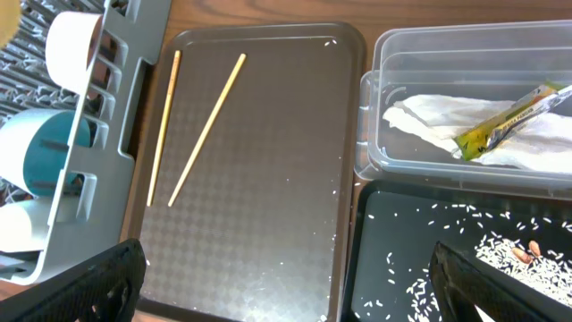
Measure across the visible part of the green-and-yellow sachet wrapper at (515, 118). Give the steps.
Physical size ≈ 2.3 cm
Opposite edges: (509, 108), (521, 128)
Size in the image = √((521 − 509)² + (128 − 108)²) = 23 px
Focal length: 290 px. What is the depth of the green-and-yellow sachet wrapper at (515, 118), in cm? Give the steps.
Depth = focal length × physical size / size in the image = 290 × 2.3 / 23 = 29.0 cm
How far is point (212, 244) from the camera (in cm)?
38.1
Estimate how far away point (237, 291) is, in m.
0.36
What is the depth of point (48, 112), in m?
0.35
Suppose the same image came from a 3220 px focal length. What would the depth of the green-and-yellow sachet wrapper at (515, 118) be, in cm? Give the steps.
Depth = focal length × physical size / size in the image = 3220 × 2.3 / 23 = 322.0 cm
